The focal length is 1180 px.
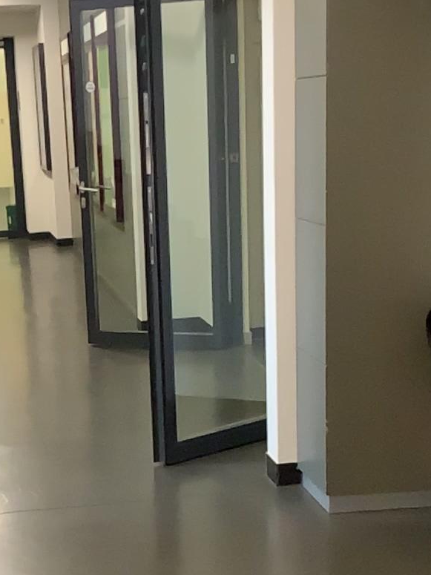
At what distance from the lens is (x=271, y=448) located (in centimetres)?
489

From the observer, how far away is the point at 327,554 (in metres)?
4.07

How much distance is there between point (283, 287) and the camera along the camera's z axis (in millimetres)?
4560

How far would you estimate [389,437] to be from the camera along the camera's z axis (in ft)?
14.5

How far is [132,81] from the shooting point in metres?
4.95

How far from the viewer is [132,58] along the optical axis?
4940mm

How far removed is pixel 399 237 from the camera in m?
4.32

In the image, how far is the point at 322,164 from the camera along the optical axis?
4.26m

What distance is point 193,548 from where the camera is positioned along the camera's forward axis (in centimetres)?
412
